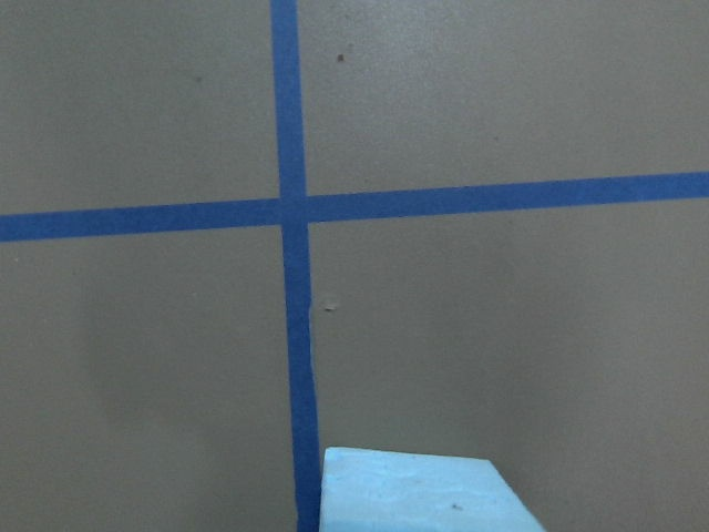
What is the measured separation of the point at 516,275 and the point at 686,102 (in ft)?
0.311

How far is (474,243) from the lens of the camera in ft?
0.641

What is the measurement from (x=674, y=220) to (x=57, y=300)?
9.35 inches

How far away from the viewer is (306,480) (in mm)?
192

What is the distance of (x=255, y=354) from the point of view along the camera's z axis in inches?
7.60

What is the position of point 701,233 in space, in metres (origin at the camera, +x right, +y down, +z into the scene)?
(0.134, -0.012, 0.197)

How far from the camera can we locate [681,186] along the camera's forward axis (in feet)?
0.647

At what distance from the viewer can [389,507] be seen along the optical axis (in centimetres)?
14.4

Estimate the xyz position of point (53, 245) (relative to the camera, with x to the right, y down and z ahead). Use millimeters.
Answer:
(-114, -7, 193)

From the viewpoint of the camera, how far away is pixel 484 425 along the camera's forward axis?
19.4 cm

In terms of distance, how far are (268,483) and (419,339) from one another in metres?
0.078

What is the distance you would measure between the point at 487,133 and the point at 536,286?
0.202 feet

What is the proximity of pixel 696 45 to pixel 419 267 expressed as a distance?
0.456 feet

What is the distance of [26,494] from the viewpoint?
19.0 cm

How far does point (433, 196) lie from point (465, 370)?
0.067 metres

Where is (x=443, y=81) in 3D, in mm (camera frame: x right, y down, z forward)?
(34, -70, 197)

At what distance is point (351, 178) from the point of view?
0.195 metres

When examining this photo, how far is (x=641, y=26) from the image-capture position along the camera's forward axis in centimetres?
19.8
